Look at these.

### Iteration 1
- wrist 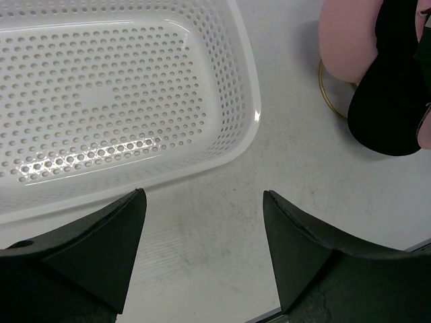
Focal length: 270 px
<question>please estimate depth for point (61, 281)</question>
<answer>6.8 centimeters.</answer>
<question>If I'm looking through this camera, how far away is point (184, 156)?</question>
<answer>35.4 centimeters.</answer>
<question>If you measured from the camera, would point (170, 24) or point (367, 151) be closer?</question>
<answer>Point (170, 24).</answer>

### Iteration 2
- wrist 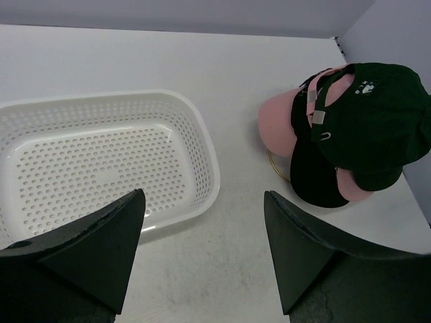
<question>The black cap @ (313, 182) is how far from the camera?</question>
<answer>51.3 centimeters.</answer>
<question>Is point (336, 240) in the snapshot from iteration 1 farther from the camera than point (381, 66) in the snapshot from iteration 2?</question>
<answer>No.</answer>
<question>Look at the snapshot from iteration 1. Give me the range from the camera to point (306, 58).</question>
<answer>44.1 centimeters.</answer>
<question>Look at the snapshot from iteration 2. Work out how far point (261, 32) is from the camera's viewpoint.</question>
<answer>77.5 centimeters.</answer>
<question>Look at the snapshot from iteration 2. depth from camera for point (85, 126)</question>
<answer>48.5 centimeters.</answer>
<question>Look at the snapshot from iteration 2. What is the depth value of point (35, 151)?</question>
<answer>45.2 centimeters.</answer>
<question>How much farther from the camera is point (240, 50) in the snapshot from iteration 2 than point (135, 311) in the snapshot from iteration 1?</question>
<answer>37.5 centimeters.</answer>
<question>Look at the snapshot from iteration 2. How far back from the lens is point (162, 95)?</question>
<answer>48.2 centimeters.</answer>
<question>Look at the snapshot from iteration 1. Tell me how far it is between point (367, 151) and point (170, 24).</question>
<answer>39.1 centimeters.</answer>
